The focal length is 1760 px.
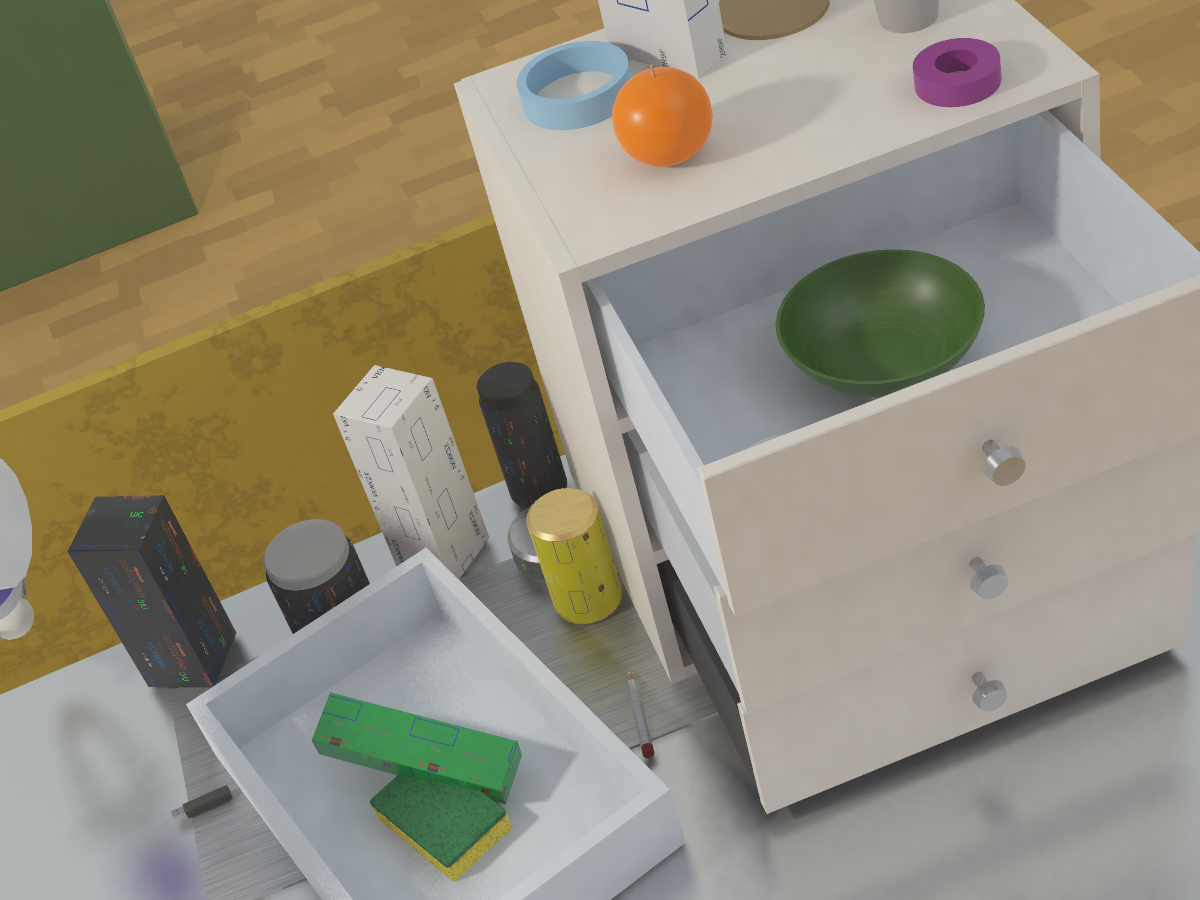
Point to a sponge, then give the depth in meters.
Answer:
(441, 821), 1.478 meters

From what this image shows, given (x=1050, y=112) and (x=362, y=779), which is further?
(x=362, y=779)

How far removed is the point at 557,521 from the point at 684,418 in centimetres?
26.9

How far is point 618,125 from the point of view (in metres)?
1.30

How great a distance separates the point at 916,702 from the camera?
55.33 inches

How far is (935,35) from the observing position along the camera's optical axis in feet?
4.54

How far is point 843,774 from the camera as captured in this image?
1.43 metres

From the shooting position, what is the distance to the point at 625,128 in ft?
4.25

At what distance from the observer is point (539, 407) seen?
1.70 m

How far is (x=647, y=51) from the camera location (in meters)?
1.43

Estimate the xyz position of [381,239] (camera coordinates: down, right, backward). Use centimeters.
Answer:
(-41.9, -43.5, -350.5)

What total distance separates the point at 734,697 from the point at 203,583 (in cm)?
55.9

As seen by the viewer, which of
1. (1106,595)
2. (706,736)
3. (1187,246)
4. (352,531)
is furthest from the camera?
(352,531)

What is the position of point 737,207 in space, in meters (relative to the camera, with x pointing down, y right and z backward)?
(-0.175, 0.099, -1.273)

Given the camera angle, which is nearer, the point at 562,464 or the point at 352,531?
the point at 562,464

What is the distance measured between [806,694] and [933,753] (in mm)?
176

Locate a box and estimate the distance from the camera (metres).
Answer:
(153, 590), 1.590 metres

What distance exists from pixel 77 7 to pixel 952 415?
2.66 m

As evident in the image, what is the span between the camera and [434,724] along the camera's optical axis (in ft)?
4.95
